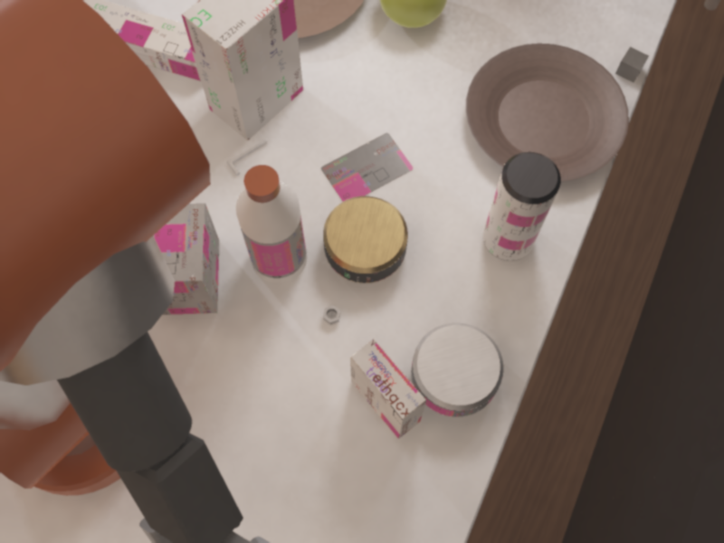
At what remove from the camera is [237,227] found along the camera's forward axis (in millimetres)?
870

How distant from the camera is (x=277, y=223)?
73.4 cm

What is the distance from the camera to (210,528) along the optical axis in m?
0.40

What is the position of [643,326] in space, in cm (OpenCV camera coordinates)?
(51.3, 10.0, 152.1)

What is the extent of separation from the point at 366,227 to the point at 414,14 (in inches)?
10.30

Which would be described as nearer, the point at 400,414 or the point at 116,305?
the point at 116,305

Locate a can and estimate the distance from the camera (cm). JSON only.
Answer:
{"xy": [457, 369], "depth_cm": 77.6}

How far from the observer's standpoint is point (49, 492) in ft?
2.52

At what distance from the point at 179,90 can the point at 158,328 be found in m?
0.28

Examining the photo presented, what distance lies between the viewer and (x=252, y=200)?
2.358 ft

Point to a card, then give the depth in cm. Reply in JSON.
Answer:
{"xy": [366, 167], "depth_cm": 89.7}

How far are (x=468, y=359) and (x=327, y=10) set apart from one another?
450mm

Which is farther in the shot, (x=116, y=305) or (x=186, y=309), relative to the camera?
(x=186, y=309)

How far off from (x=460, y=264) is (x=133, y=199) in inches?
22.72

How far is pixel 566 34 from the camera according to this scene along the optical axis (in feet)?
3.17

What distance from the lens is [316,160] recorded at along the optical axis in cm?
90.1

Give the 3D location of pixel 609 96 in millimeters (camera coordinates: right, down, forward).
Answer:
(270, -191, 914)

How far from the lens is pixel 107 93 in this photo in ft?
0.95

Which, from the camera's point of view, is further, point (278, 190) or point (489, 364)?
point (489, 364)
